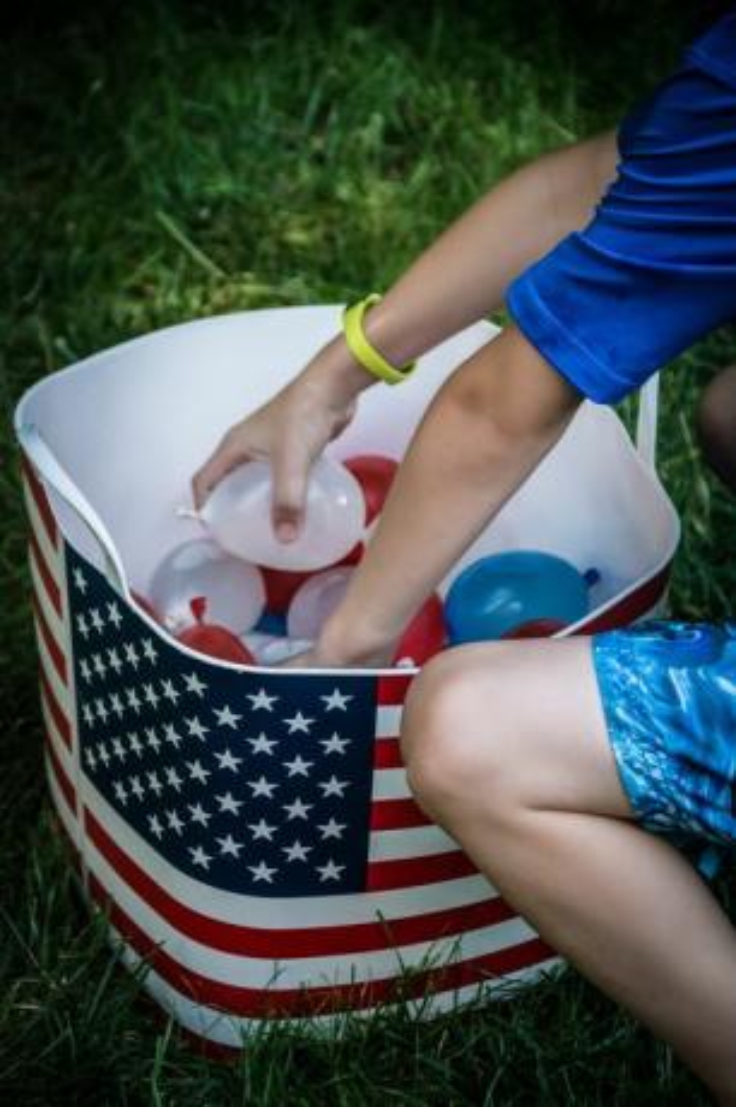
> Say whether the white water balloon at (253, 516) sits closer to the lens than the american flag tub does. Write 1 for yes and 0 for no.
0
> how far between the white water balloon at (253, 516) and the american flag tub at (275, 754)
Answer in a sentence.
A straight line from the white water balloon at (253, 516) to the american flag tub at (275, 754) would be 1.0ft long.
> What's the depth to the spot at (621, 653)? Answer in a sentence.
The depth of the spot at (621, 653) is 5.5ft.
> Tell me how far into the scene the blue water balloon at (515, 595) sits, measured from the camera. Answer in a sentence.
In camera coordinates, the blue water balloon at (515, 595) has a depth of 6.5ft.
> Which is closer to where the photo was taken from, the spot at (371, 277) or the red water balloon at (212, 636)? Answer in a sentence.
Out of the spot at (371, 277) and the red water balloon at (212, 636), closest to the camera is the red water balloon at (212, 636).
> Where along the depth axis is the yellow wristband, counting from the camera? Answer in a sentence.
The camera depth at the yellow wristband is 6.1ft.
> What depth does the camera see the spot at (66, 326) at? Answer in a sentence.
In camera coordinates, the spot at (66, 326) has a depth of 7.9ft.
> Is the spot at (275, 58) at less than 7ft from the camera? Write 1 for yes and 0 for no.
0
